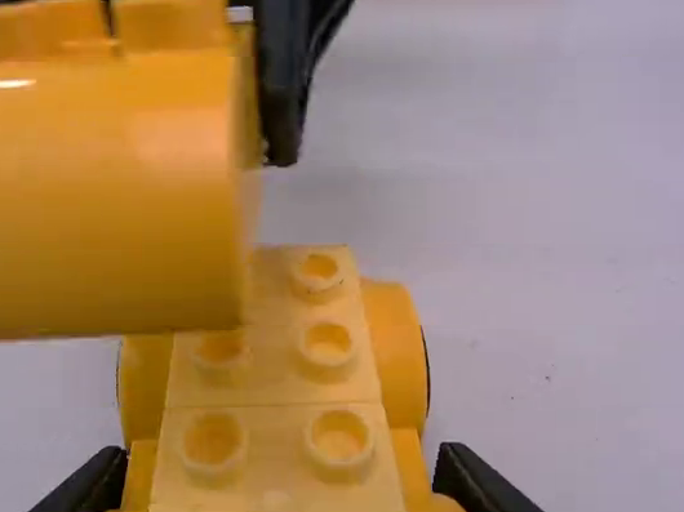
<question>Give the two-axis move, ignoring depth, that centers the gripper on the orange block located at (61, 201).</question>
<answer>Left by 1.9 centimeters / up by 6.2 centimeters.</answer>
